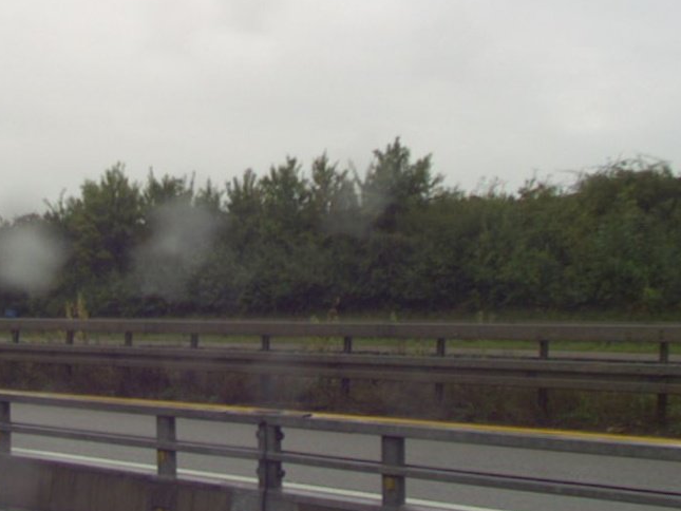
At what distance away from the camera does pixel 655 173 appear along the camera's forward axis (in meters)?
40.8

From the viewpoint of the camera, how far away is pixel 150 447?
10.1 meters

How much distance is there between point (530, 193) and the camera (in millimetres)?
41446

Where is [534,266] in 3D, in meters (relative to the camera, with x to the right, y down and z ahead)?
(6.62, 0.41, 39.30)

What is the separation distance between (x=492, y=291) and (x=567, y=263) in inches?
107

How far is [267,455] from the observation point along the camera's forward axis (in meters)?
9.66

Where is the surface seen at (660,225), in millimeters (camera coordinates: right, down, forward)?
(10599, -976, 38991)

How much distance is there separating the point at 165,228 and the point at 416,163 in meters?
12.6

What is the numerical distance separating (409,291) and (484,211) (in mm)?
3917

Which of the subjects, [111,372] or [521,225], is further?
[521,225]

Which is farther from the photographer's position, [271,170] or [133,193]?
[133,193]

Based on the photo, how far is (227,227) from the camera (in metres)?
47.5

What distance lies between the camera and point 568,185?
141ft

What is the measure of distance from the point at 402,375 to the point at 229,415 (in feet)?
7.36

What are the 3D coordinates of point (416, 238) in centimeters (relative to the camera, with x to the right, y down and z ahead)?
(272, -64, 4144)

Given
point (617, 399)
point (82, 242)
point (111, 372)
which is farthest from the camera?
point (82, 242)

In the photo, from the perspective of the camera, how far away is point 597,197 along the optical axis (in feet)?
131

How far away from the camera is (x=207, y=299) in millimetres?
46385

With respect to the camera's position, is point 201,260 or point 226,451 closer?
point 226,451

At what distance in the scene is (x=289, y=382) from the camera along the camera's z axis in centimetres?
1541

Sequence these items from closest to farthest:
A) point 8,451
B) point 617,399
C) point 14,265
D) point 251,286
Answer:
point 8,451
point 617,399
point 251,286
point 14,265

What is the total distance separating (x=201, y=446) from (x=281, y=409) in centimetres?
390

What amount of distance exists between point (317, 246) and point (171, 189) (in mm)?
8793
